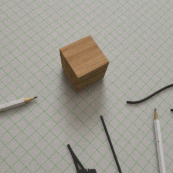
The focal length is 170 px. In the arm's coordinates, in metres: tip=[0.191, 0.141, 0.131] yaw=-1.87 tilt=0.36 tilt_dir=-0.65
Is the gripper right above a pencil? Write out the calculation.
Pencil: at (161, 156)
Where the gripper would land: (83, 165)
Error right in the picture ≈ 0.104 m
Error up in the picture ≈ 0.009 m
Picture right, in the arm's axes = (cos(yaw), sin(yaw)) = (cos(-1.87), sin(-1.87)) = (-0.295, -0.956)
Picture up, in the arm's axes = (-sin(yaw), cos(yaw)) = (0.956, -0.295)
Move = error right · picture right + error up · picture up = 0.104 · (-0.295, -0.956) + 0.009 · (0.956, -0.295) = (-0.022, -0.102) m
Target = tip + move = (0.191, 0.141) + (-0.022, -0.102) = (0.169, 0.039) m
Length of the move = √((-0.022)² + (-0.102)²) = 0.104 m
Lined up (within 0.02 m)? 0.104 ≥ 0.02, so no
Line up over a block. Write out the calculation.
Block: at (83, 62)
Where the gripper would land: (83, 165)
Error right in the picture ≈ -0.003 m
Error up in the picture ≈ 0.124 m
Picture right, in the arm's axes = (cos(yaw), sin(yaw)) = (cos(-1.87), sin(-1.87)) = (-0.295, -0.956)
Picture up, in the arm's axes = (-sin(yaw), cos(yaw)) = (0.956, -0.295)
Move = error right · picture right + error up · picture up = -0.003 · (-0.295, -0.956) + 0.124 · (0.956, -0.295) = (0.119, -0.034) m
Target = tip + move = (0.191, 0.141) + (0.119, -0.034) = (0.310, 0.107) m
Length of the move = √(0.119² + (-0.034)²) = 0.124 m
Lined up before the move (within 0.02 m)? 0.124 ≥ 0.02, so no
